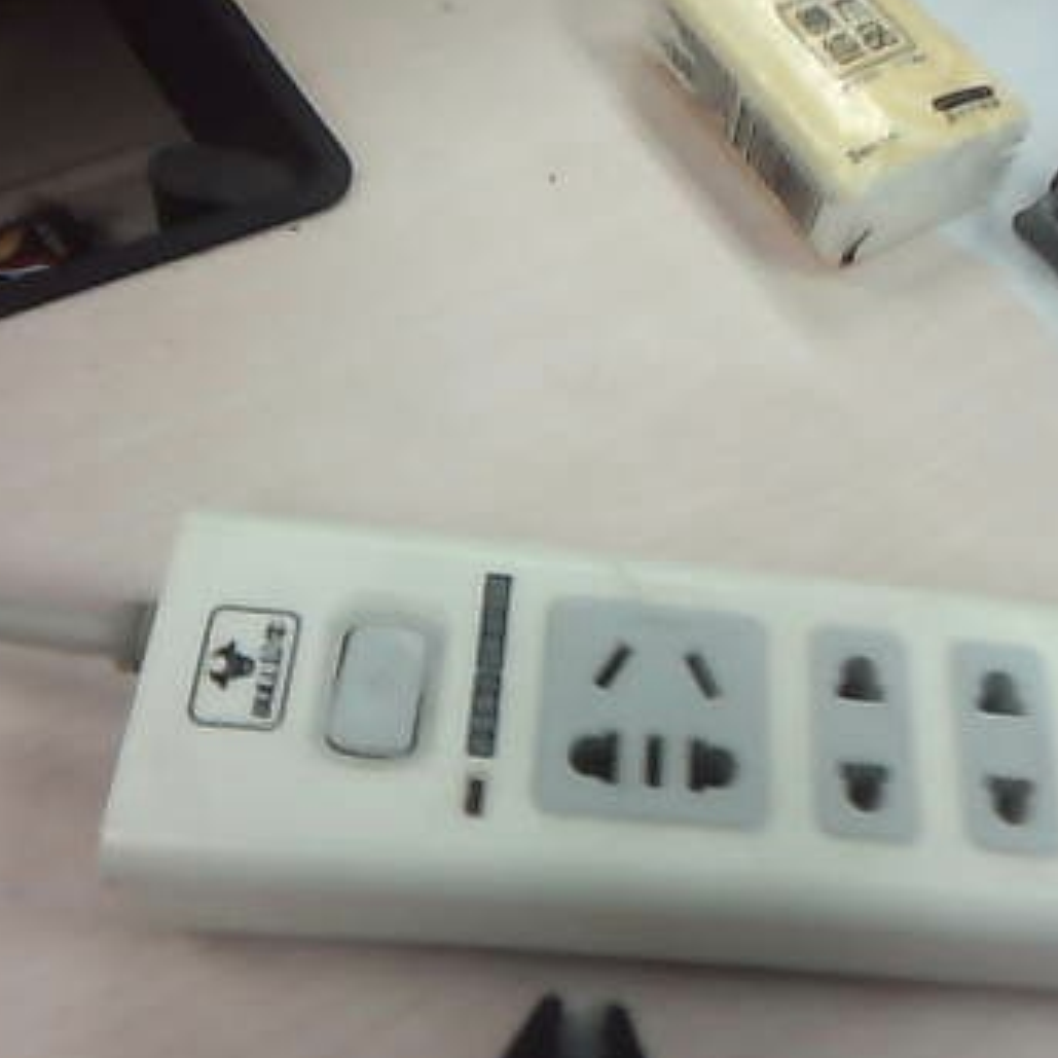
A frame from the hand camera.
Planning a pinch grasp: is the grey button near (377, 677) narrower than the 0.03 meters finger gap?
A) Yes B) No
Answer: A
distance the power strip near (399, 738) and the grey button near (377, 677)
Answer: 0.010 meters
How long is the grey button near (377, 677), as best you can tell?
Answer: 0.019 meters
